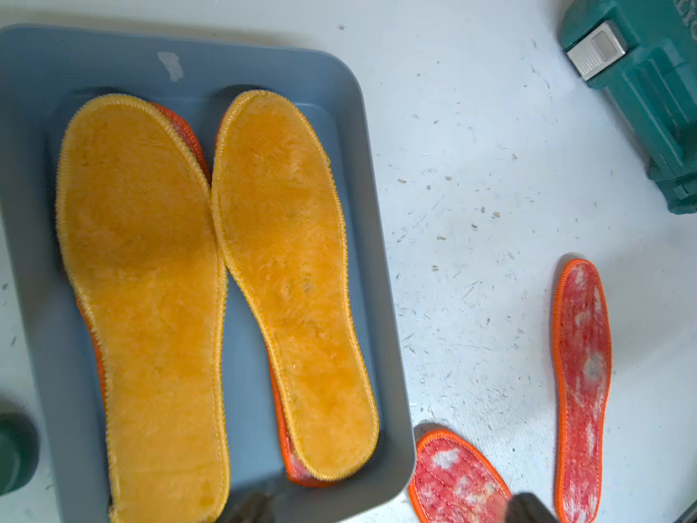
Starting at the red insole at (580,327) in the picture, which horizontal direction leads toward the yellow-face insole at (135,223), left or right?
left
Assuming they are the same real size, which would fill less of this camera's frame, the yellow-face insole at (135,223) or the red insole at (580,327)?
the red insole
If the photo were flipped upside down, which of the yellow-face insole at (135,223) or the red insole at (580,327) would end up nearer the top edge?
the red insole
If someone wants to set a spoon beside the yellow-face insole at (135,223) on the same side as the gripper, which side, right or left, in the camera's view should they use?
right
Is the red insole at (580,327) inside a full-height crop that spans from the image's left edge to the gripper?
no
